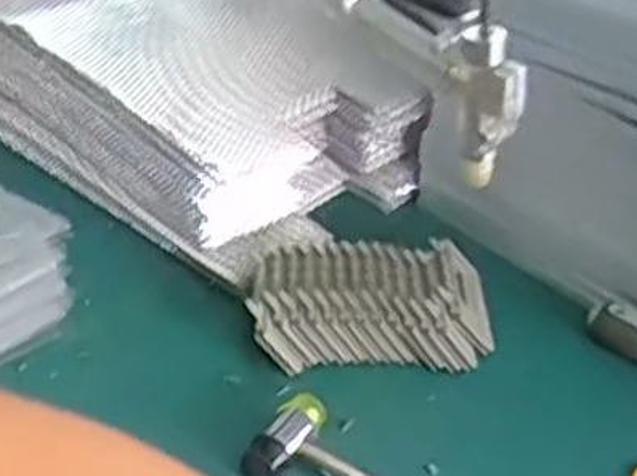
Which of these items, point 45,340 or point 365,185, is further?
point 365,185

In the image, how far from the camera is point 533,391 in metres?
0.724

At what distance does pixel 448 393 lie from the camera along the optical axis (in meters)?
0.705

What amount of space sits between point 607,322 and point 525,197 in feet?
0.333

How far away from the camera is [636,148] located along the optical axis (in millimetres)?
681

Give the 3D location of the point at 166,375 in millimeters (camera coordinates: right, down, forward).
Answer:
(-95, 86, 684)

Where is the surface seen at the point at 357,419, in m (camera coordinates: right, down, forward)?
(0.023, 0.110, 0.672)

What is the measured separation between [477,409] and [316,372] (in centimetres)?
10.3

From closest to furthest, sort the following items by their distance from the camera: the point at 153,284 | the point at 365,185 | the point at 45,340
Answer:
1. the point at 45,340
2. the point at 153,284
3. the point at 365,185

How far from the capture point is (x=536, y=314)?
2.542ft

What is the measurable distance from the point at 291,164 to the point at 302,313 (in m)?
0.119

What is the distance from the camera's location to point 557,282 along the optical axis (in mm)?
799

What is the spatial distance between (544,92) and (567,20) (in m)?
0.059

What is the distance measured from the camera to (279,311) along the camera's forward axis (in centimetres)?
68.9

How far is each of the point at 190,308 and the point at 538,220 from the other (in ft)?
0.826

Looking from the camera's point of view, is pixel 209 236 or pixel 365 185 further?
pixel 365 185

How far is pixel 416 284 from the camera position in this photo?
73.0 centimetres

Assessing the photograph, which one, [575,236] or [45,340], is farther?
[575,236]

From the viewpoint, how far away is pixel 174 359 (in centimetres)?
69.4

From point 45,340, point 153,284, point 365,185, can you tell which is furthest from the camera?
point 365,185

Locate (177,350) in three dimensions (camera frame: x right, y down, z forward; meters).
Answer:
(-0.090, 0.072, 0.699)

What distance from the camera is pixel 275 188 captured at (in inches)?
29.39

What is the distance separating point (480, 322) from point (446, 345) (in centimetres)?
3.9
